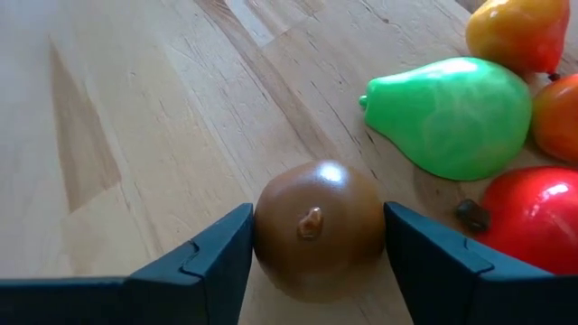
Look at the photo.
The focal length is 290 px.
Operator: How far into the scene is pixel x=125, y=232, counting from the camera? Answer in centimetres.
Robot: Roughly 13.3 centimetres from the viewpoint.
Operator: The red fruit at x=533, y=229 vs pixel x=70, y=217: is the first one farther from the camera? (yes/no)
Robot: no
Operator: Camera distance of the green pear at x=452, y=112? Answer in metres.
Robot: About 0.100 metres.
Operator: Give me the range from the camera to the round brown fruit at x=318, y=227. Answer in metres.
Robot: 0.084 metres, roughly.
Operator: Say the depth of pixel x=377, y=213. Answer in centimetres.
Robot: 9.3 centimetres or so.
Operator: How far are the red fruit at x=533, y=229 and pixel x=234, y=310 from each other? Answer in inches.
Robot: ~3.5 inches
